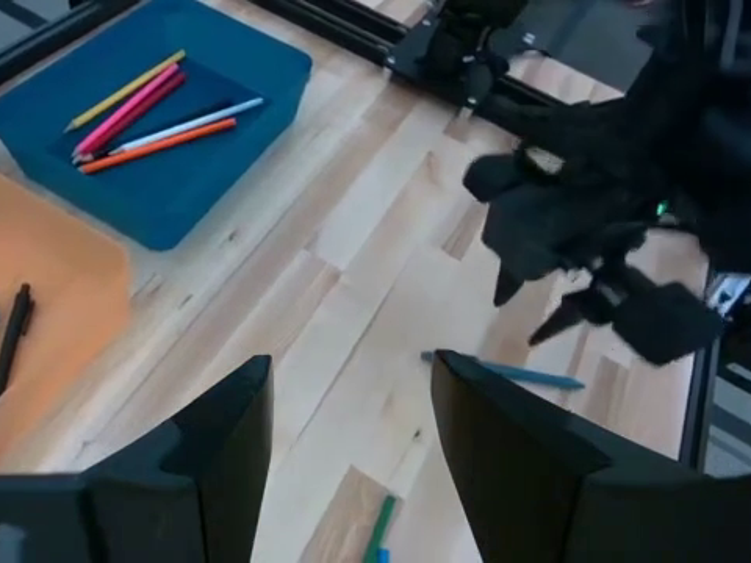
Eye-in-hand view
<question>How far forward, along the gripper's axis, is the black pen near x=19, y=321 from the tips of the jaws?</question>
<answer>10.0 inches.</answer>
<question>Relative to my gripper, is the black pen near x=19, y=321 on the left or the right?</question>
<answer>Left.</answer>
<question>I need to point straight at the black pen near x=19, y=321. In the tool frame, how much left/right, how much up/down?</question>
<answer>Left: 9.0 inches, down: 4.0 inches.</answer>
